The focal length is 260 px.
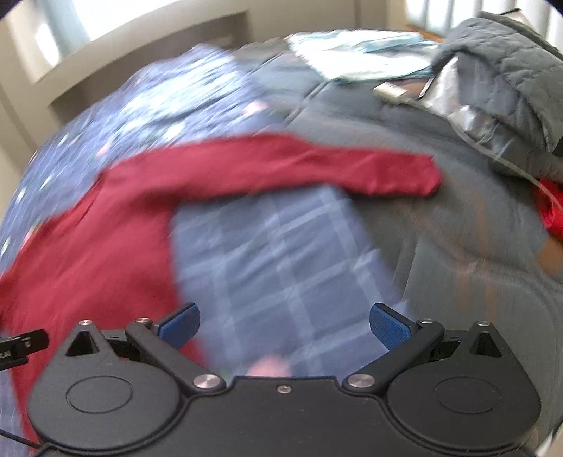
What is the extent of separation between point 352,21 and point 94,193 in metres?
1.850

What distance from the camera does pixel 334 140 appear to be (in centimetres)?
40.8

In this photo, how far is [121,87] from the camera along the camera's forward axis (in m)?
0.815

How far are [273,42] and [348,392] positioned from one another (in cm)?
119.9

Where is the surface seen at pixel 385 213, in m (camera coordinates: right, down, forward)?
(0.125, -0.036, 0.309)

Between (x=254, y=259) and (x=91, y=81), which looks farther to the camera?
(x=91, y=81)

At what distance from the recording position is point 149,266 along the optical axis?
0.261 metres

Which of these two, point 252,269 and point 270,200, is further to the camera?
point 270,200

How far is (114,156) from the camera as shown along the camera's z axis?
17.28 inches

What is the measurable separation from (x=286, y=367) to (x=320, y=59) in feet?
2.472

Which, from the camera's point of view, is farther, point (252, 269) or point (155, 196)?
point (155, 196)

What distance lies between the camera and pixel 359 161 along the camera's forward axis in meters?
0.350

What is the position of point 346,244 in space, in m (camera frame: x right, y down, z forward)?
(0.059, 0.002, 0.248)

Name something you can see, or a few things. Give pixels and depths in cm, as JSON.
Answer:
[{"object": "grey quilt", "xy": [457, 229], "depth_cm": 28.1}, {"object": "bedspread", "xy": [282, 264], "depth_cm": 25.0}]

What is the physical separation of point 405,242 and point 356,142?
20.1 cm

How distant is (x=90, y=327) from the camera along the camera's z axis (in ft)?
0.239

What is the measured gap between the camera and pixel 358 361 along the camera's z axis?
193mm

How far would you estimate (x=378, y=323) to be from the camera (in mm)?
121
